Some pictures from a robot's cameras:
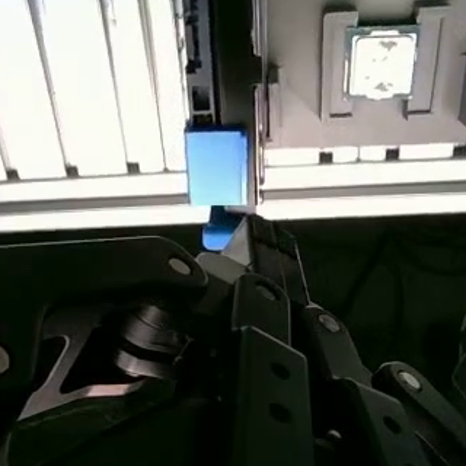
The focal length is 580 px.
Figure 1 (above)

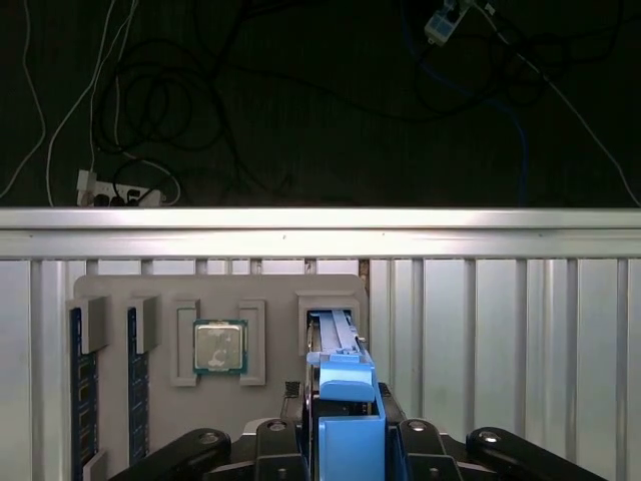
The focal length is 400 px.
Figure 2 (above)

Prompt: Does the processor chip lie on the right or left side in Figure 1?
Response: Right

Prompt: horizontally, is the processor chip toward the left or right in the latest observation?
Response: Left

